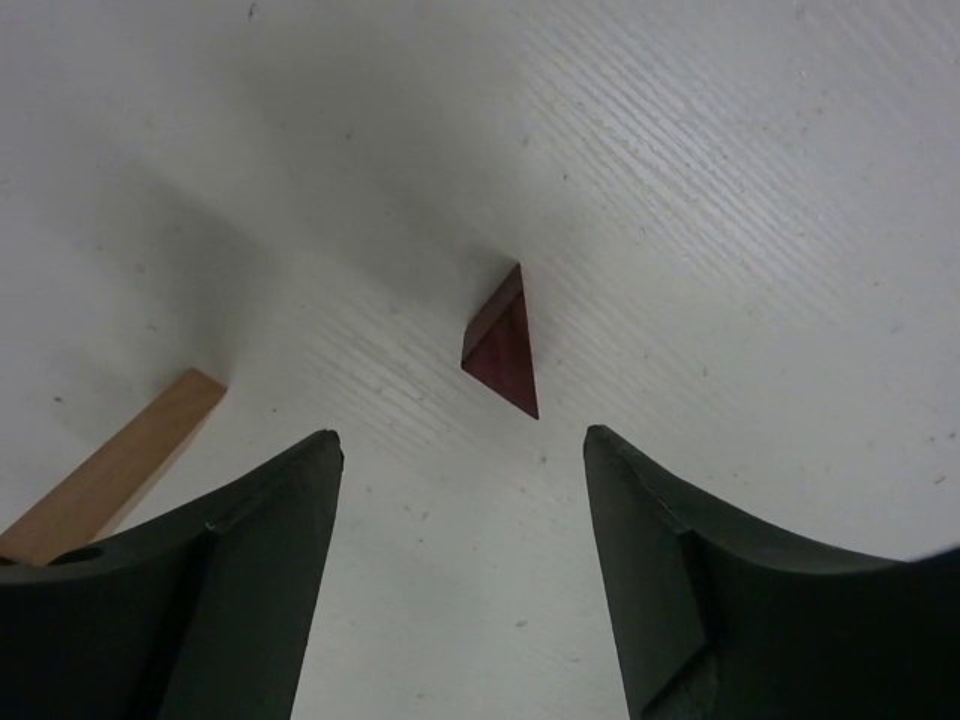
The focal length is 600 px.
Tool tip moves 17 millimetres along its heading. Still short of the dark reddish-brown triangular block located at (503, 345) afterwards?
Yes.
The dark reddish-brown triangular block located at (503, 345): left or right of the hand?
Right.
